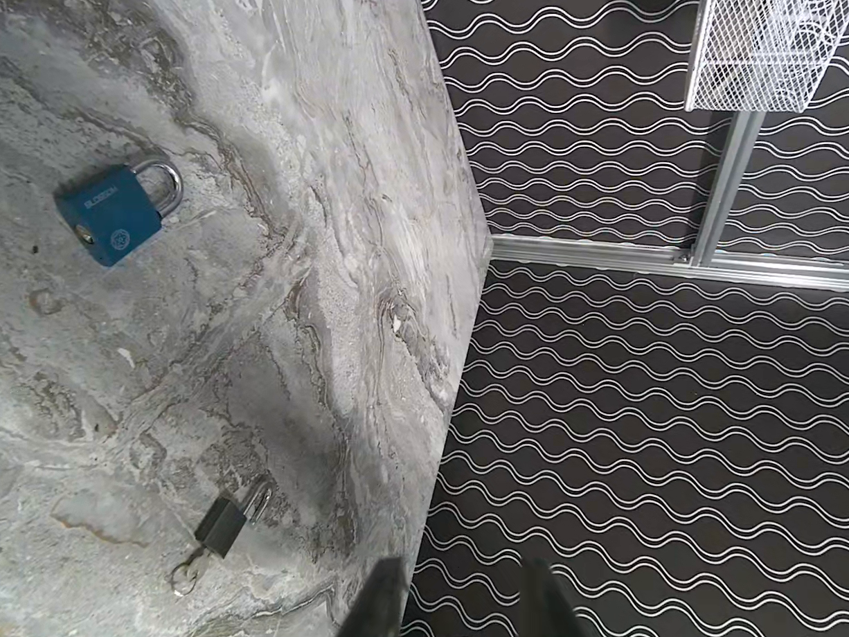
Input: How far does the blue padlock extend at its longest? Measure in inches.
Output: 2.5 inches
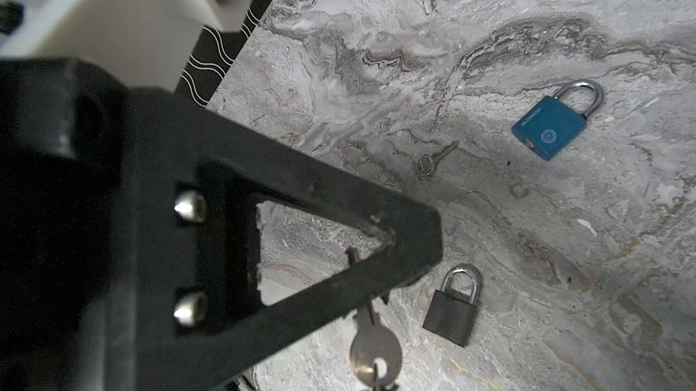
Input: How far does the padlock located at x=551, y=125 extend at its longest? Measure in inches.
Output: 2.7 inches
